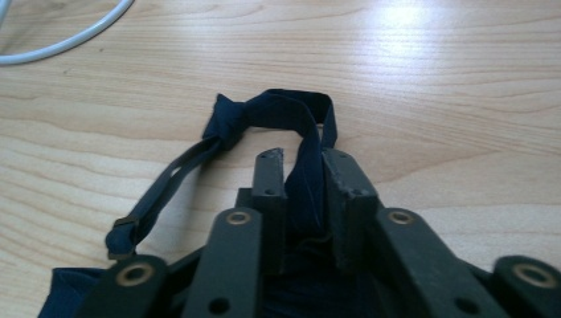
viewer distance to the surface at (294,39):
0.168 m
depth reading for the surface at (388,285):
0.062 m
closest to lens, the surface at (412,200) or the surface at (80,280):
the surface at (80,280)
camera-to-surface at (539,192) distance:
0.105 m
